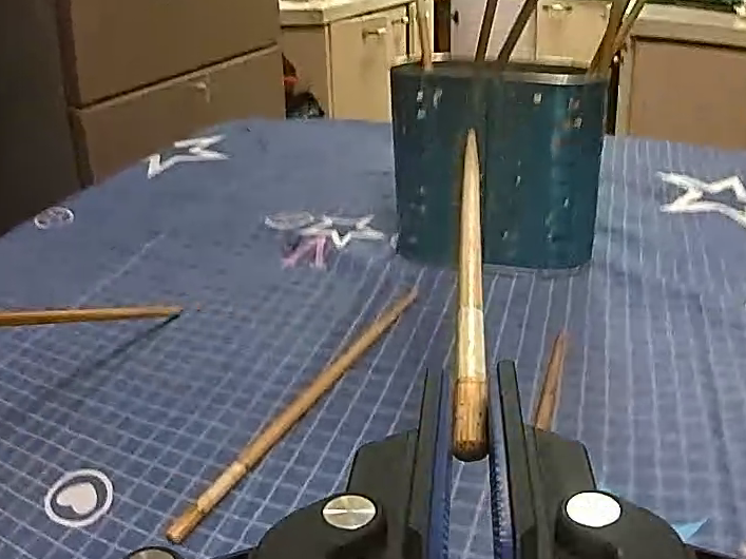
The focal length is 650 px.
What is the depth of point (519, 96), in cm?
41.7
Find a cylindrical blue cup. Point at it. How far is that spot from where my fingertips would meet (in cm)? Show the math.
Where the fingertips would meet: pixel (470, 392), depth ≈ 12.9 cm
Cylindrical blue cup: pixel (540, 116), depth ≈ 41.9 cm
Ahead = object depth - fingertip depth = 41.9 - 12.9 = 29.0 cm
Right of the fingertips ≈ 4.8 cm
Down from the fingertips ≈ -10.0 cm
Straight-line distance = √(ahead² + right² + down²) = √(29.0² + 4.8² + (-10.0)²) = 31.0 cm
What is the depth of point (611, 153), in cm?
72.5
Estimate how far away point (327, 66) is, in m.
1.738
